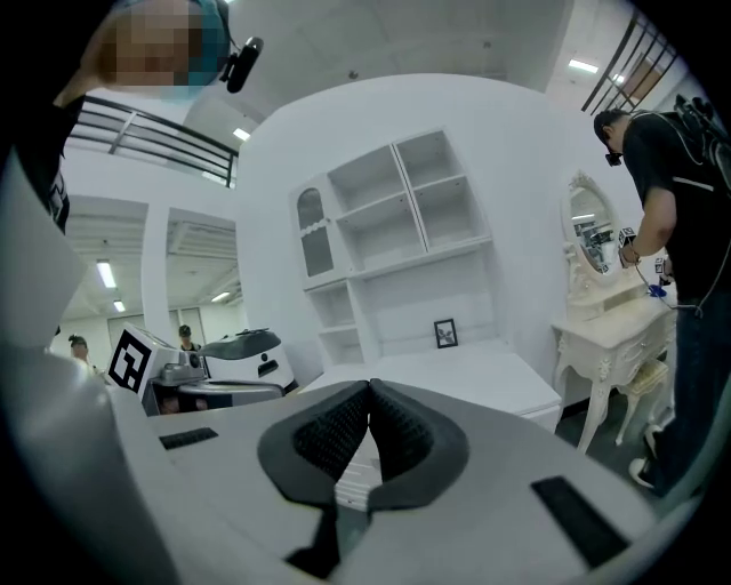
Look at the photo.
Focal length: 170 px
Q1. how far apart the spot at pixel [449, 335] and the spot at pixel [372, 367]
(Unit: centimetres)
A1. 48.4 cm.

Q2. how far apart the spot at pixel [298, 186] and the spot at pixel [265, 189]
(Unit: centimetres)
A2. 87.0 cm.

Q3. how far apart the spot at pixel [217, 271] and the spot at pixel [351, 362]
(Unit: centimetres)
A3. 431.4 cm.

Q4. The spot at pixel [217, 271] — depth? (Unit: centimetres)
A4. 338.7 cm.

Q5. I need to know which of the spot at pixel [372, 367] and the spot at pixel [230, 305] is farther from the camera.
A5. The spot at pixel [230, 305].

